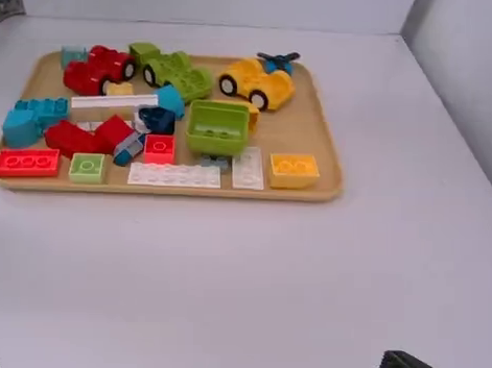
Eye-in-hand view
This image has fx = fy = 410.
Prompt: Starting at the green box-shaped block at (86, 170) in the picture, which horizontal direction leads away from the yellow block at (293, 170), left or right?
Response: Left

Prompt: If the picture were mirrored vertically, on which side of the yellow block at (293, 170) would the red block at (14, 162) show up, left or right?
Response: Left

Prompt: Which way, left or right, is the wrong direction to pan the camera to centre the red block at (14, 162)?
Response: Right

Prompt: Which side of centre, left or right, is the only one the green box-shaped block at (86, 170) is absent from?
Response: Right

